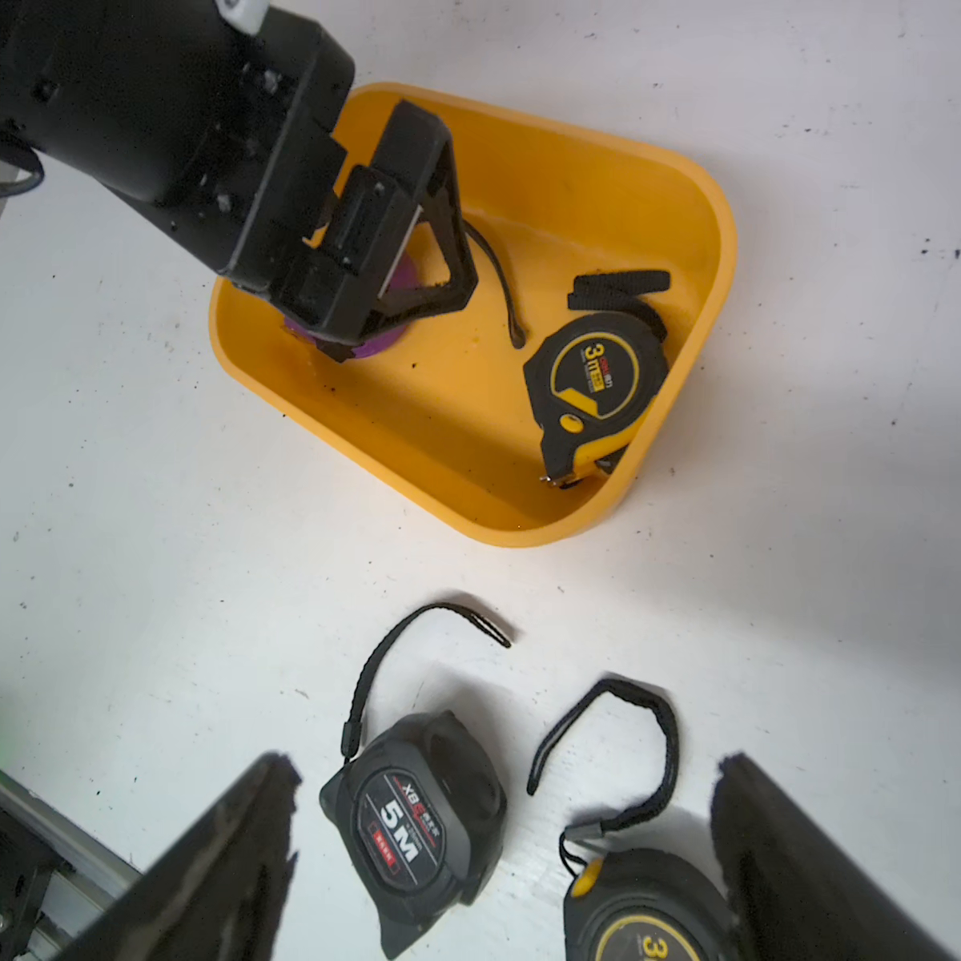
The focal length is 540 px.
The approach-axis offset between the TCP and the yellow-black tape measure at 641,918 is 4.0 centimeters.
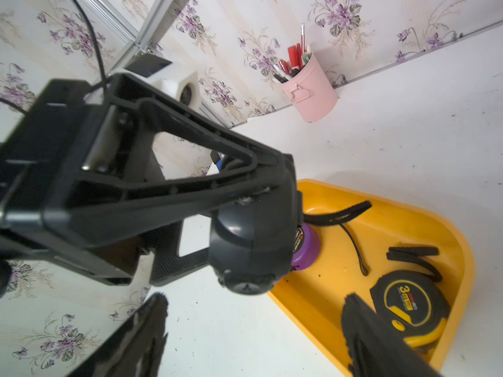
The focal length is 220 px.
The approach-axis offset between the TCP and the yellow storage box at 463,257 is 7.7 centimeters.
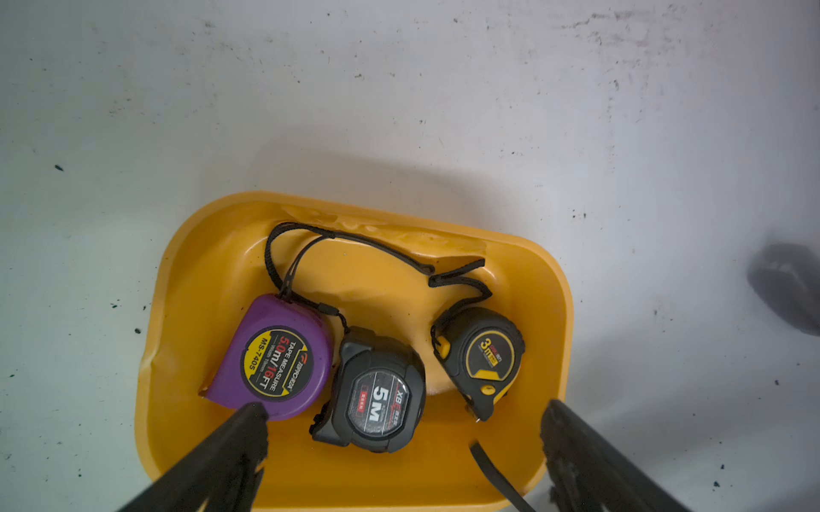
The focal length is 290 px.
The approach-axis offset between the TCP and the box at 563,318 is 8.9 centimeters.
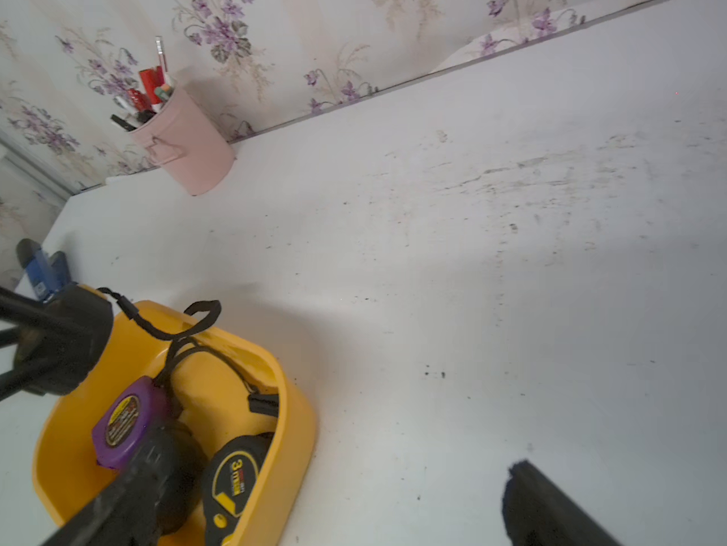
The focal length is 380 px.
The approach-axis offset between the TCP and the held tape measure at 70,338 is 12.2 centimeters.
